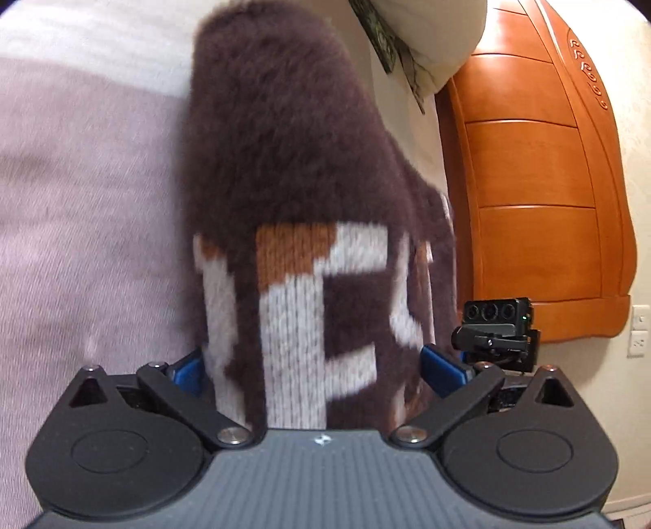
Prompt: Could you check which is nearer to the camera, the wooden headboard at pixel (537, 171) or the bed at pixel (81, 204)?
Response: the bed

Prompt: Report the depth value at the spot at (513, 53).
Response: 64.9 cm

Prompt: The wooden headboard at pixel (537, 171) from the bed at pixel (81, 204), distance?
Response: 95.9 cm

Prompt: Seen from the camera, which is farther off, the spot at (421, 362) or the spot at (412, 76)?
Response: the spot at (412, 76)

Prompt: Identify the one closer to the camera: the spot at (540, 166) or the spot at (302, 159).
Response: the spot at (302, 159)

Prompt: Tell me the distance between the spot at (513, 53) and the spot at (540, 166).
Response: 42.6 cm

